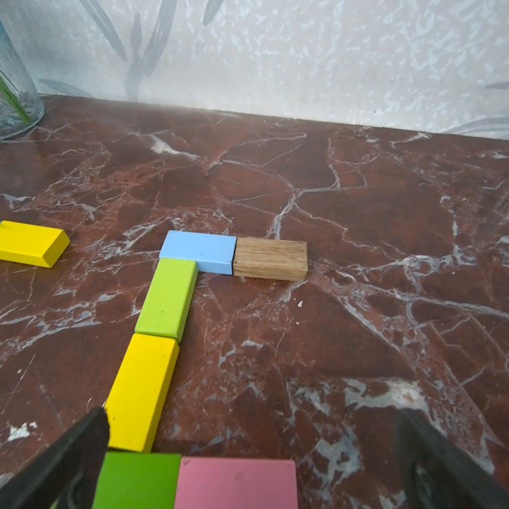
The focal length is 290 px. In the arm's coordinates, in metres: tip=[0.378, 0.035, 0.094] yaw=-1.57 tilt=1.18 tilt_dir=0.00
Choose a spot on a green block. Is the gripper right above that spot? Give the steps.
Green block: at (163, 315)
Where the gripper would land: (252, 458)
Error right in the picture: about -0.062 m
Error up in the picture: about 0.077 m
Picture right, in the arm's axes = (cos(yaw), sin(yaw)) = (cos(-1.57), sin(-1.57)) = (0.001, -1.000)
Picture up, in the arm's axes = (-sin(yaw), cos(yaw)) = (1.000, 0.001)
Move = error right * picture right + error up * picture up = -0.062 * (0.001, -1.000) + 0.077 * (1.000, 0.001) = (0.077, 0.062) m
Goal = tip + move = (0.378, 0.035) + (0.077, 0.062) = (0.455, 0.097) m
Length of the move = sqrt(0.077^2 + 0.062^2) = 0.099 m
Lined up (within 0.02 m)? 0.099 >= 0.02, so no
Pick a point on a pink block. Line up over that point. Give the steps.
Pink block: at (217, 483)
Where the gripper would land: (252, 458)
Error right in the picture: about -0.017 m
Error up in the picture: about -0.010 m
Picture right, in the arm's axes = (cos(yaw), sin(yaw)) = (cos(-1.57), sin(-1.57)) = (0.001, -1.000)
Picture up, in the arm's axes = (-sin(yaw), cos(yaw)) = (1.000, 0.001)
Move = error right * picture right + error up * picture up = -0.017 * (0.001, -1.000) + (-0.010) * (1.000, 0.001) = (-0.010, 0.017) m
Goal = tip + move = (0.378, 0.035) + (-0.010, 0.017) = (0.368, 0.052) m
Length of the move = sqrt((-0.010)^2 + 0.017^2) = 0.01972 m
Already lined up (within 0.02 m)? 0.01972 < 0.02, so yes
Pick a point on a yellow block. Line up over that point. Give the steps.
Yellow block: at (135, 400)
Where the gripper would land: (252, 458)
Error right in the picture: about -0.068 m
Error up in the picture: about 0.026 m
Picture right, in the arm's axes = (cos(yaw), sin(yaw)) = (cos(-1.57), sin(-1.57)) = (0.001, -1.000)
Picture up, in the arm's axes = (-sin(yaw), cos(yaw)) = (1.000, 0.001)
Move = error right * picture right + error up * picture up = -0.068 * (0.001, -1.000) + 0.026 * (1.000, 0.001) = (0.026, 0.068) m
Goal = tip + move = (0.378, 0.035) + (0.026, 0.068) = (0.404, 0.103) m
Length of the move = sqrt(0.026^2 + 0.068^2) = 0.073 m
Already lined up (within 0.02 m)? 0.073 >= 0.02, so no
